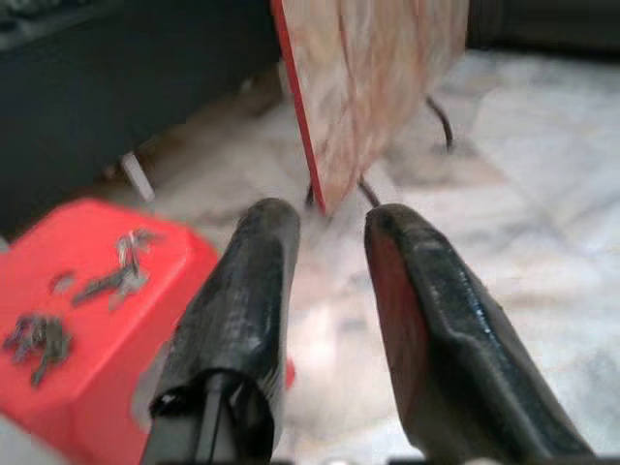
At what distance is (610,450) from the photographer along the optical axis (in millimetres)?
649

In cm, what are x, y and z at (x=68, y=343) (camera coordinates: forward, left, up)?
(40.5, 24.7, -11.9)

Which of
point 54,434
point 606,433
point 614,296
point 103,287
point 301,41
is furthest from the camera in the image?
point 614,296

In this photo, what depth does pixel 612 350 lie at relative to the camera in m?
0.764

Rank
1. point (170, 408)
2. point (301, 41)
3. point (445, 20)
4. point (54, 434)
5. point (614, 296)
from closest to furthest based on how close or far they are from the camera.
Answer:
1. point (170, 408)
2. point (54, 434)
3. point (301, 41)
4. point (614, 296)
5. point (445, 20)

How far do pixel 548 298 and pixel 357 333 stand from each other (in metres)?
0.428

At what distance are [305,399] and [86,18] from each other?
95.3 cm

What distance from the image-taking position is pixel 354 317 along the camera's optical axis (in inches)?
34.79

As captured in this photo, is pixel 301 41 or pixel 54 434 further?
pixel 301 41

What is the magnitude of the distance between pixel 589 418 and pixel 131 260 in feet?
2.619

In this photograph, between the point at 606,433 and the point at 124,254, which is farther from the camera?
the point at 606,433

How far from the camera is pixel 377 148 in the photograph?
89.1 centimetres

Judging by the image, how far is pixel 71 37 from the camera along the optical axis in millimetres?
871

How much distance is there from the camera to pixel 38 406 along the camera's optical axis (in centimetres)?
37.3

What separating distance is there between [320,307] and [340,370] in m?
0.160

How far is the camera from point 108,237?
517mm

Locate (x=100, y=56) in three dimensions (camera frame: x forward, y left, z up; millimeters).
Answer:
(924, 489, 407)

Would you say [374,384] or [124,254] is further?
[374,384]

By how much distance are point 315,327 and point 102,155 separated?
69.7 cm

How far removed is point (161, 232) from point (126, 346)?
148 millimetres

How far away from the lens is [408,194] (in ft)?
3.749

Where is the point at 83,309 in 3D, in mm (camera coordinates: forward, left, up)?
(439, 251, -91)

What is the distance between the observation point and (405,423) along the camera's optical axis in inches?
3.11
